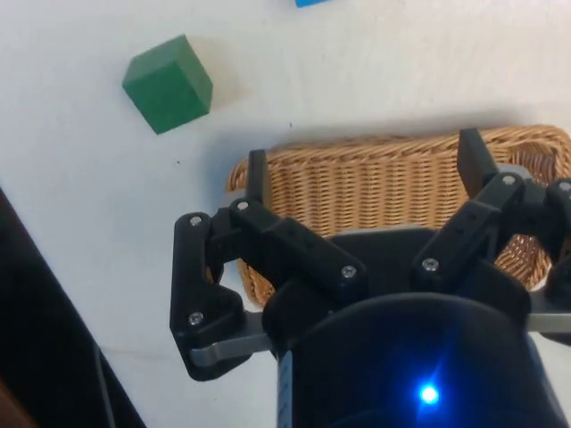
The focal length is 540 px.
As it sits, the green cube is 5.2 cm tall.
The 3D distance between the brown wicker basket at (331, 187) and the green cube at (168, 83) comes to 18.9 cm.
